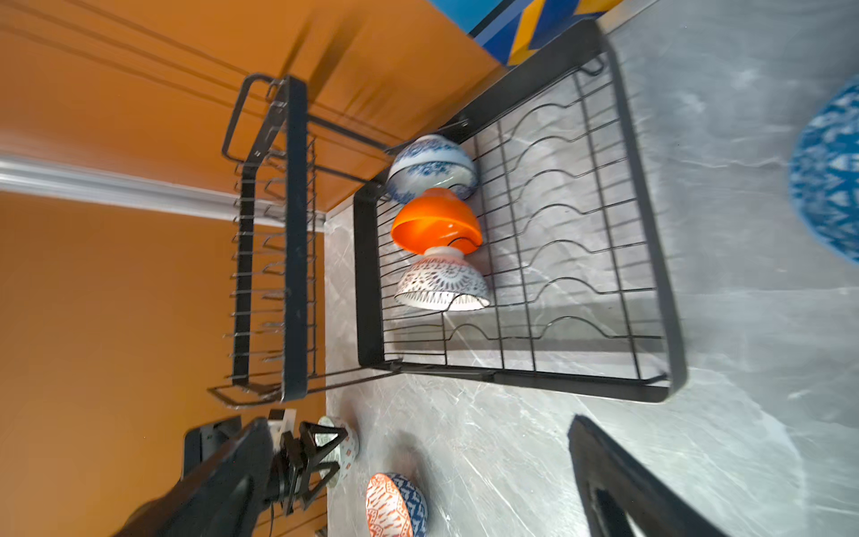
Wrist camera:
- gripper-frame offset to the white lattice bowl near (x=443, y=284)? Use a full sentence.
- It's 27 mm to the right, 71 mm down and 203 mm forward.
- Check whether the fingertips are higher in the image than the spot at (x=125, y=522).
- Yes.
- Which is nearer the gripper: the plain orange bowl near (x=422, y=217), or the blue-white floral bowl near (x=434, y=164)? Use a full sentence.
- Of the plain orange bowl near (x=422, y=217) and the blue-white floral bowl near (x=434, y=164), the one closer to the gripper's fingertips is the plain orange bowl.
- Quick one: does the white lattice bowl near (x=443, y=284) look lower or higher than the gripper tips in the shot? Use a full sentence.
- In the shot, the white lattice bowl near (x=443, y=284) appears higher than the gripper tips.
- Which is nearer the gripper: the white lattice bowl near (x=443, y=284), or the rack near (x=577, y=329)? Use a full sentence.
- Of the white lattice bowl near (x=443, y=284) and the rack near (x=577, y=329), the one closer to the gripper's fingertips is the white lattice bowl.
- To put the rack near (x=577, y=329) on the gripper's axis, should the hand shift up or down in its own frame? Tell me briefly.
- It's down.
